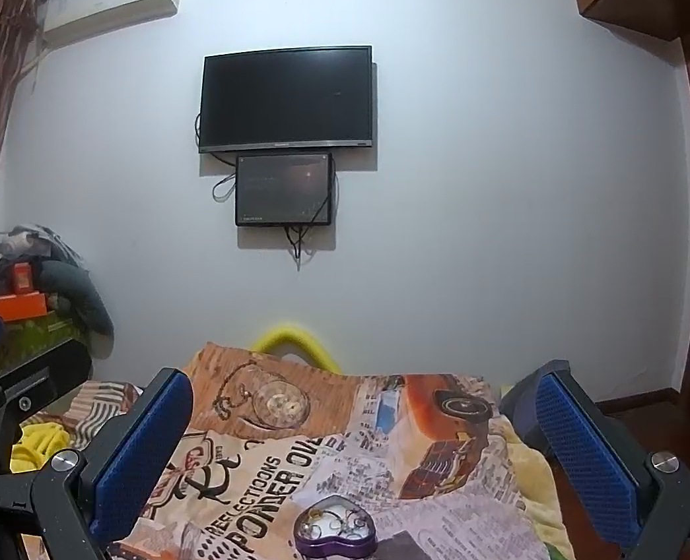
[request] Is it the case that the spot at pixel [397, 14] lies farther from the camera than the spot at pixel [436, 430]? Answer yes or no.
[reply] yes
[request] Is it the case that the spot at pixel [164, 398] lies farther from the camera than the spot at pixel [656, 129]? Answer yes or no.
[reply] no
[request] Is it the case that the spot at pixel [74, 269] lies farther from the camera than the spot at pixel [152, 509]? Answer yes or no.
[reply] yes
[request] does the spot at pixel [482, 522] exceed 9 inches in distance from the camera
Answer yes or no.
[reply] yes
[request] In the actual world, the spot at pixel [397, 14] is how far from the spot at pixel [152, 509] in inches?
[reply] about 74.3 inches
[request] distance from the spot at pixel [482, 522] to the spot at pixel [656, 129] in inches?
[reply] about 80.7 inches
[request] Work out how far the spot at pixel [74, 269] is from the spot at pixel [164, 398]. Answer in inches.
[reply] about 73.0 inches
